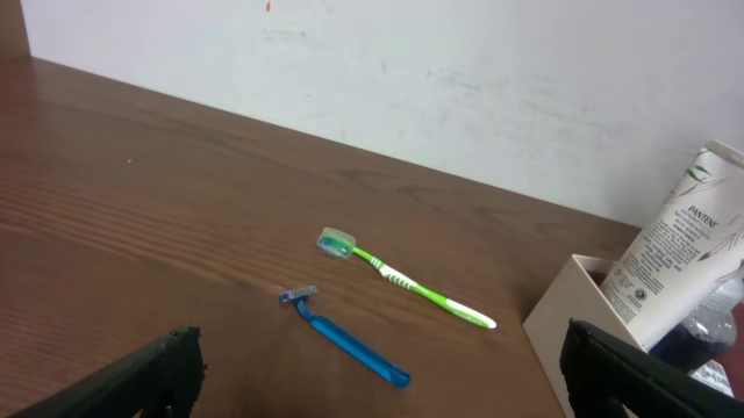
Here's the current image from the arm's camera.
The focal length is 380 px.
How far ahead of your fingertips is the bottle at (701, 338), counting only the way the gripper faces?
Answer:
About 4.9 inches along the axis.
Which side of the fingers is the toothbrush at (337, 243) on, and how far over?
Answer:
Best guess: 1.4 inches to the left.
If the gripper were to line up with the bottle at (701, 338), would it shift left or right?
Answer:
The answer is right.
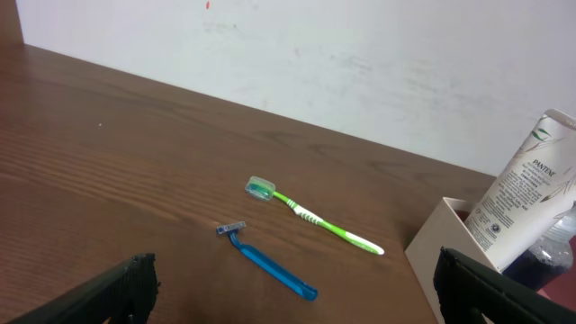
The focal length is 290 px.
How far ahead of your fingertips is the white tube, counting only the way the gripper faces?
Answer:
About 5.1 inches along the axis.
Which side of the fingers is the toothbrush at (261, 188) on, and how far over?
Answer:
Best guess: 1.4 inches to the left.
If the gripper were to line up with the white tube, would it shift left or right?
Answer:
The answer is right.
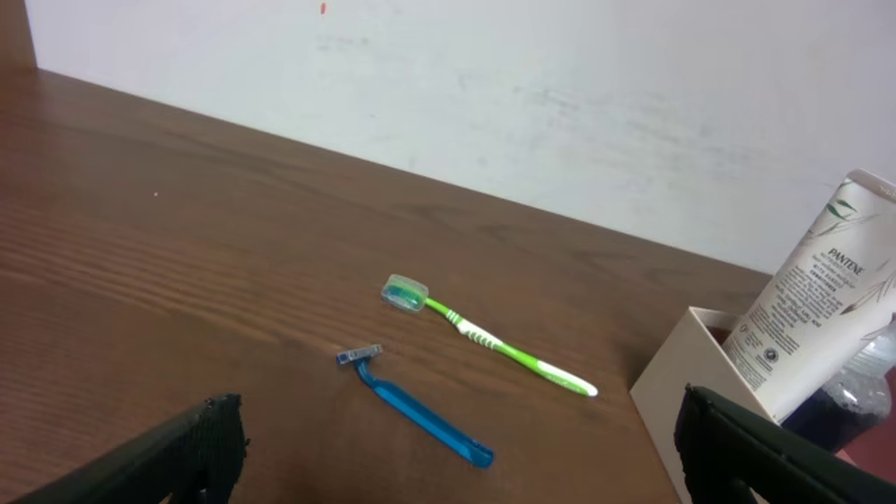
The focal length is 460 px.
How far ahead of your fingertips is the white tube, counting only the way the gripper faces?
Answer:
About 5.1 inches along the axis.
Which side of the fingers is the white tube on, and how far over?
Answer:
Best guess: 7.8 inches to the right.
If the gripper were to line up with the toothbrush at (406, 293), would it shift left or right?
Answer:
The answer is left.
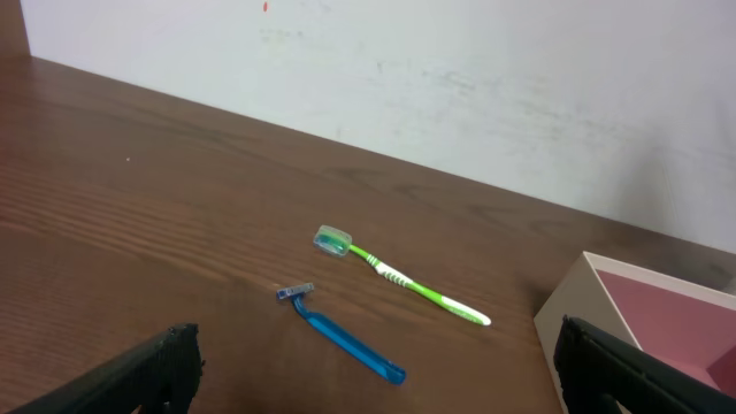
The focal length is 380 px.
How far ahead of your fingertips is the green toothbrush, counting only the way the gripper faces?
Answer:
About 9.9 inches along the axis.
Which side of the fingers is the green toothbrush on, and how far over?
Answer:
Best guess: 1.4 inches to the left.
